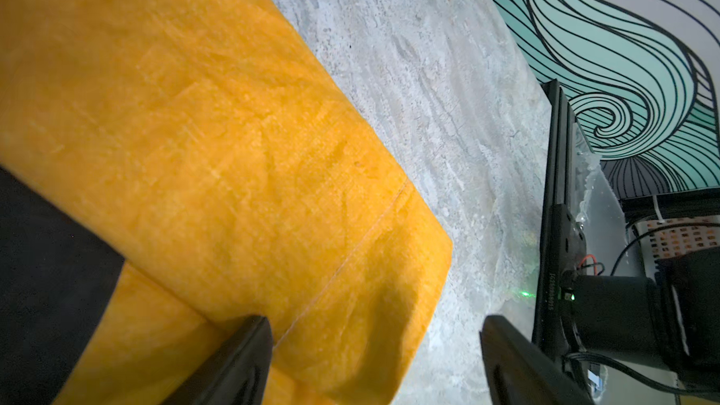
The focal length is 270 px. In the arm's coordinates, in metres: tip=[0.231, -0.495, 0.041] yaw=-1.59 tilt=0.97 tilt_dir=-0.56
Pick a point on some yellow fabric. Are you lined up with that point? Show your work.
Yellow fabric: at (205, 119)
Going straight down, the gripper lands at: (343, 315)
Error right in the picture: about -0.061 m
Error up in the picture: about 0.066 m
Picture right, in the arm's axes = (cos(yaw), sin(yaw)) = (cos(-1.59), sin(-1.59)) = (-0.019, -1.000)
Picture up, in the arm's axes = (-sin(yaw), cos(yaw)) = (1.000, -0.019)
Move = error right * picture right + error up * picture up = -0.061 * (-0.019, -1.000) + 0.066 * (1.000, -0.019) = (0.067, 0.060) m
Goal = tip + move = (0.231, -0.495) + (0.067, 0.060) = (0.298, -0.435) m
Length of the move = sqrt(0.067^2 + 0.060^2) = 0.090 m
Lined up (within 0.02 m)? 0.090 >= 0.02, so no
